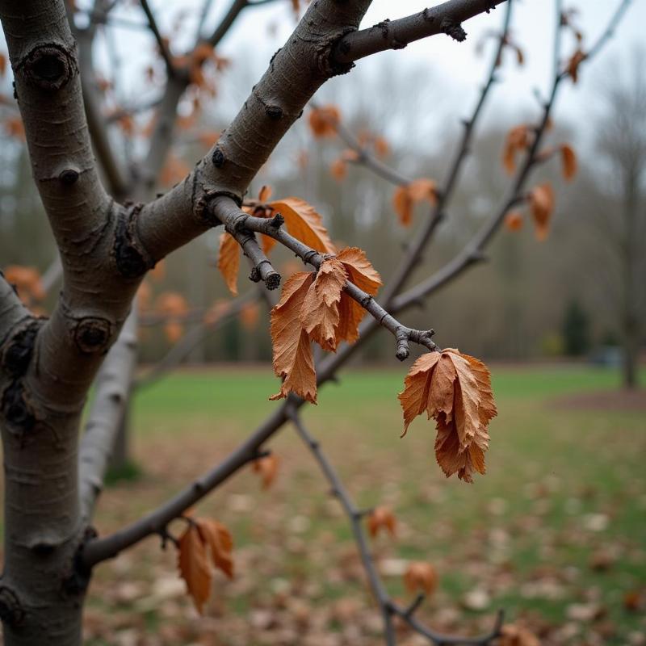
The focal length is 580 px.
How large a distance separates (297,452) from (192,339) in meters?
4.35

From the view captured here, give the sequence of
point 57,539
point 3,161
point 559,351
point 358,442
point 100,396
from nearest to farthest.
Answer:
point 57,539 < point 100,396 < point 358,442 < point 3,161 < point 559,351

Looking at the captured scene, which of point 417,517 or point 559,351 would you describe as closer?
point 417,517

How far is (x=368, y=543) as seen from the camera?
4.71 m

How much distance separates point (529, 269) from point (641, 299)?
1291 cm

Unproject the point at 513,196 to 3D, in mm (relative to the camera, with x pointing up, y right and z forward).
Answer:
(456, 689, 2078)

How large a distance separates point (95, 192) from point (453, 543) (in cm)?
444

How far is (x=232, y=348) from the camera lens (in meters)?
35.5

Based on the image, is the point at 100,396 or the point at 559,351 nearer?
the point at 100,396

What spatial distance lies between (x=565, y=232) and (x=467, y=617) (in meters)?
22.2

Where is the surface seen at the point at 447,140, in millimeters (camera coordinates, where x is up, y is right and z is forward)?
(4615, 3162, 14594)

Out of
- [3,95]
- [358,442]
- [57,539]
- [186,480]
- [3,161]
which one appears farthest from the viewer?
[3,161]

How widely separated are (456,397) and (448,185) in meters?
1.50

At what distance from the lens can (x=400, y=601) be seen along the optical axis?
3604 millimetres

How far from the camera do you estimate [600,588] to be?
12.1 feet

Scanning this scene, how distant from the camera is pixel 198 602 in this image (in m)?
1.46

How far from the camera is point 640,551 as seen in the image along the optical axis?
4312 mm

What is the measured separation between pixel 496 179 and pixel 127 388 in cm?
2605

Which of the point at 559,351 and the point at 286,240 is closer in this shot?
the point at 286,240

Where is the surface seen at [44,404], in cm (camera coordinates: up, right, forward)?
(-17, -59, 121)

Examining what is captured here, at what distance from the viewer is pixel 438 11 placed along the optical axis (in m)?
0.74

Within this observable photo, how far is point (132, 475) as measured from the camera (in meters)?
7.13

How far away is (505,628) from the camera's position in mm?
1833
